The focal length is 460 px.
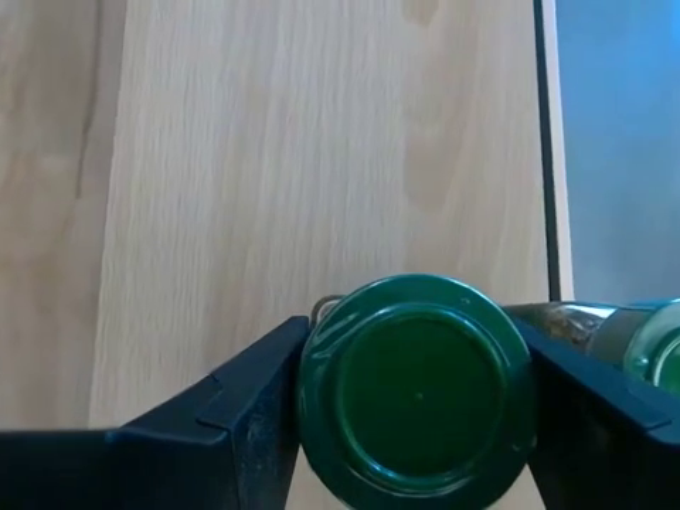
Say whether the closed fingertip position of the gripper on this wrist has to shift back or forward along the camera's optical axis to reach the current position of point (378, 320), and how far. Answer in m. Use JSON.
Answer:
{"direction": "back", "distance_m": 0.028}

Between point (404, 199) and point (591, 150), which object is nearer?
point (404, 199)

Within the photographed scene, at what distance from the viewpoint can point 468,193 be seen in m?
0.211

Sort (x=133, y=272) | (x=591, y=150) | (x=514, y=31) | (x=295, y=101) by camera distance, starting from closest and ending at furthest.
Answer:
(x=133, y=272) < (x=295, y=101) < (x=514, y=31) < (x=591, y=150)

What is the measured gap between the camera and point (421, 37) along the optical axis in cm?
22.0

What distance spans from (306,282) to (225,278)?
0.109ft

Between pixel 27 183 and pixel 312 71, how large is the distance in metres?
0.148

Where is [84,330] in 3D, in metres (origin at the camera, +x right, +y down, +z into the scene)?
(-0.121, 0.036, 0.222)

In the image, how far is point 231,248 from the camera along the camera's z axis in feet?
0.633

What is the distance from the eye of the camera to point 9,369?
21.5 centimetres

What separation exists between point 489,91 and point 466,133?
0.027 m

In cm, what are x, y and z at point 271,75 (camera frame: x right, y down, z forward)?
(-3.1, -8.0, 20.7)

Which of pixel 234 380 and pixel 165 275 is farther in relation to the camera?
pixel 165 275

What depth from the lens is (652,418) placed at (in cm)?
5.8

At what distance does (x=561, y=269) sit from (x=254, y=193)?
16.4 centimetres

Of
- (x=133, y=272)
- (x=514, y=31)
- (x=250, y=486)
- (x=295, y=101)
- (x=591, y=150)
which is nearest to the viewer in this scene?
(x=250, y=486)

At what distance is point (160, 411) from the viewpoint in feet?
0.213

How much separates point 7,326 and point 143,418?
0.199m

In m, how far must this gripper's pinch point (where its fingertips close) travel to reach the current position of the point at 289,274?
0.094

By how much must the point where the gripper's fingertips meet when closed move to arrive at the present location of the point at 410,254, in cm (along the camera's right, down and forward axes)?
(1.5, -1.9, 9.4)

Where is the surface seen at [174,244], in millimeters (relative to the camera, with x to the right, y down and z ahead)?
(-67, -4, 190)

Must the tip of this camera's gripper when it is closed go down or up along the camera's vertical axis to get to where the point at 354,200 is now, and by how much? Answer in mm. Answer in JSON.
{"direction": "up", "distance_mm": 43}

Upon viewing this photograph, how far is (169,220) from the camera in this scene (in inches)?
7.53

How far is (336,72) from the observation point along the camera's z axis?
0.211 metres

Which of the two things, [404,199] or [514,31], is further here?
[514,31]

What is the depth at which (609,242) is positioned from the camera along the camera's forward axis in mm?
1014

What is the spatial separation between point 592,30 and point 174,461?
135.5cm
